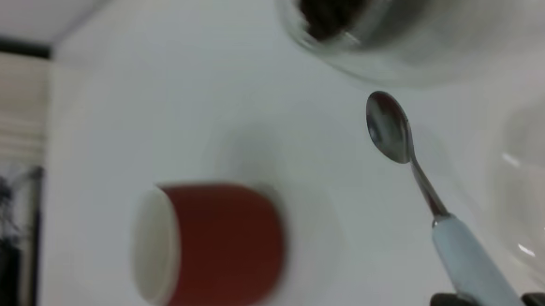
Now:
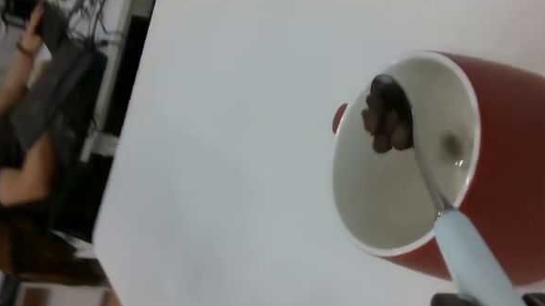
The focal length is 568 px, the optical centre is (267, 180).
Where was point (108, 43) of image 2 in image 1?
[20, 239]
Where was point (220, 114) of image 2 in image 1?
[103, 263]
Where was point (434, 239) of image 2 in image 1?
[169, 279]
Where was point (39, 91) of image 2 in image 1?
out of view
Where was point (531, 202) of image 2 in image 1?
[222, 246]
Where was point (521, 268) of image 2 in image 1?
[243, 286]
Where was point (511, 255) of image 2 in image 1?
[228, 279]
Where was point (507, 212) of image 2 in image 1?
[208, 255]
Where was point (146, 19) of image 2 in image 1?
hidden
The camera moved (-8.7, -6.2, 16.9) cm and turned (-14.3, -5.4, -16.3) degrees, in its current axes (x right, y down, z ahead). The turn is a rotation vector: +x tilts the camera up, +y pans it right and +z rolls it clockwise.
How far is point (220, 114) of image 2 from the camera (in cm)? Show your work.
Same point in image 1: (103, 263)
Lens distortion: small
Without the rotation = (103, 263) rotated by (14.3, 5.4, 16.3) degrees = (162, 81)
Parallax in x = 162 − 220 = -58 px
Pixels from centre = 162 − 267 = -105 px
Depth = (focal length × move right − pixels from centre × move ahead) / parallax = (568 × (-8.7) − (-105) × 16.9) / (-58) = (-4941.6 − (-1774.5)) / (-58) = -3167.1 / (-58) = 54.6 cm
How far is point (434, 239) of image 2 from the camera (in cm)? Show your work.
Same point in image 1: (169, 279)
Lens distortion: small
Without the rotation = (169, 279) rotated by (14.3, 5.4, 16.3) degrees = (220, 114)
Parallax in x = 220 − 434 = -214 px
Pixels from centre = 220 − 267 = -47 px
Depth = (focal length × move right − pixels from centre × move ahead) / parallax = (568 × (-8.7) − (-47) × 16.9) / (-214) = (-4941.6 − (-794.3)) / (-214) = -4147.3 / (-214) = 19.4 cm
